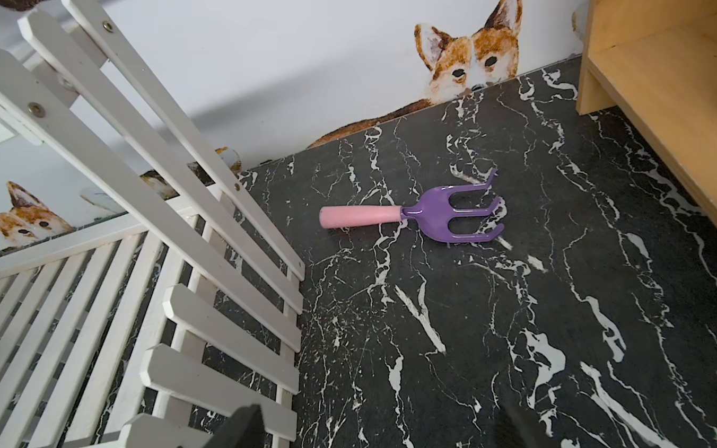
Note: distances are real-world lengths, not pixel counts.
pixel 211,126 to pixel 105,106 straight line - 38.7cm
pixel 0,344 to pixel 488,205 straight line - 47.9cm
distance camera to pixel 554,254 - 32.5cm
